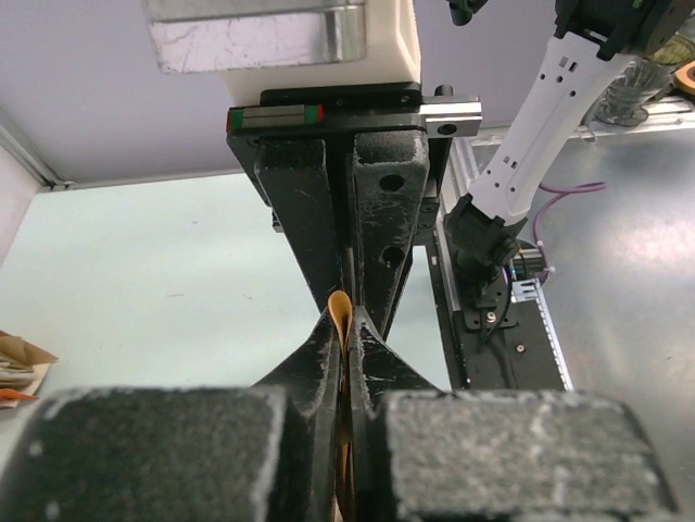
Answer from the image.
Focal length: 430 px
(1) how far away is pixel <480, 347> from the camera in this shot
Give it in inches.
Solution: Depth: 22.1 inches.
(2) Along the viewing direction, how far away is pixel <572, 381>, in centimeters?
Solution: It's roughly 53.3 centimeters from the lens.
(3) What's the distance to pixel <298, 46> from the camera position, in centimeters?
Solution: Roughly 8.1 centimeters.
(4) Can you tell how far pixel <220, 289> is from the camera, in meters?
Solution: Close to 0.645 meters.
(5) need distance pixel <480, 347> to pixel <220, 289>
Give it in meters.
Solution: It comes to 0.386 meters.
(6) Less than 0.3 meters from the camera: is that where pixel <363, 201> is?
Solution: yes
